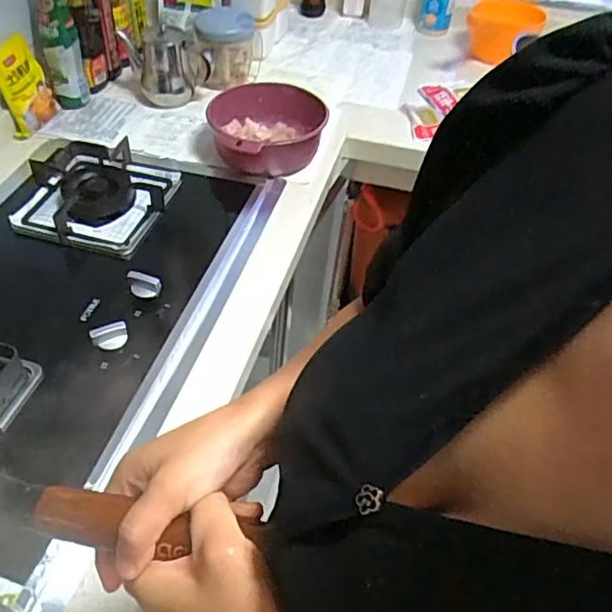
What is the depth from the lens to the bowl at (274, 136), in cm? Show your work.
Opposite edges: (205, 118), (328, 118)
Actual span across the view ≈ 21.6 cm
Span in pixels = 328 − 205 = 123 px
Focal length ≈ 580 px
Depth = focal length × actual span ÷ span in pixels = 580 × 21.6 ÷ 123 = 101.9 cm
